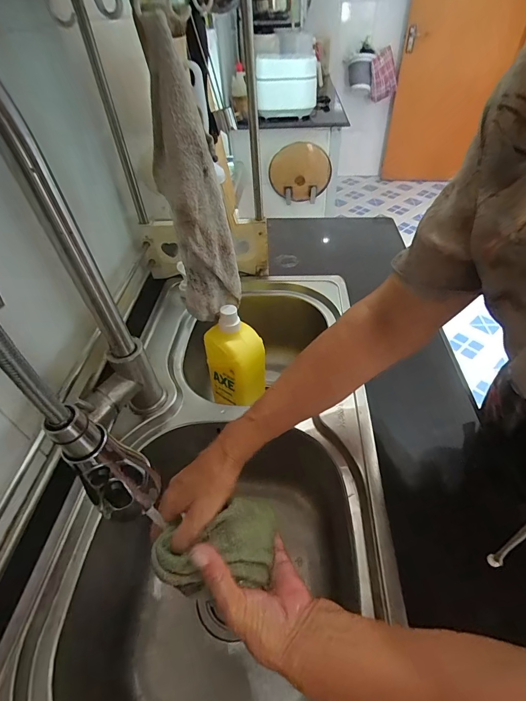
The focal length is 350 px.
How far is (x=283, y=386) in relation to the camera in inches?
15.00

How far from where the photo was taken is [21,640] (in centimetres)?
33.3

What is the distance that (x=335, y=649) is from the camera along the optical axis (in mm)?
271

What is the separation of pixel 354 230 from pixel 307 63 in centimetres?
125.1

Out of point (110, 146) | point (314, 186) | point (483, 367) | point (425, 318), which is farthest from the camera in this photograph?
point (314, 186)

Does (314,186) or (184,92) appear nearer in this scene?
(184,92)

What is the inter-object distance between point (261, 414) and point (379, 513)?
176 mm

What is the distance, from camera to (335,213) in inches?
101.99

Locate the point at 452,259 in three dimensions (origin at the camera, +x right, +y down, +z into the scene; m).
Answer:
(0.158, -0.076, 0.284)

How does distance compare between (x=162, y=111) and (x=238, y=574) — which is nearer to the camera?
(x=238, y=574)

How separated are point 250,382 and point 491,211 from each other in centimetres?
43.4

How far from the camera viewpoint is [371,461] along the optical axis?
1.410ft

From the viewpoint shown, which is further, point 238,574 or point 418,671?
point 238,574

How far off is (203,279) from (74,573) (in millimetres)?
376

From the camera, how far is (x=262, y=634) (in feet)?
0.940

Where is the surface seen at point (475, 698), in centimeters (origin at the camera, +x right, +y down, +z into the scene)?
(13.3, 21.7, 21.5)

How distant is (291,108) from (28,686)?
77.64 inches

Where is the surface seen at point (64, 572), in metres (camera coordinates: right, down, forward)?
(-0.209, 0.234, 0.374)

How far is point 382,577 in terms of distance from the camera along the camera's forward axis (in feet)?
1.134

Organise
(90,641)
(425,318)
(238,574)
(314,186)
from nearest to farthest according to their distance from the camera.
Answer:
(238,574) → (425,318) → (90,641) → (314,186)

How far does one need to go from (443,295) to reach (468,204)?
0.079 meters

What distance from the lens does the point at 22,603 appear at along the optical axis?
1.149ft

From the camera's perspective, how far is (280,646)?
283 mm
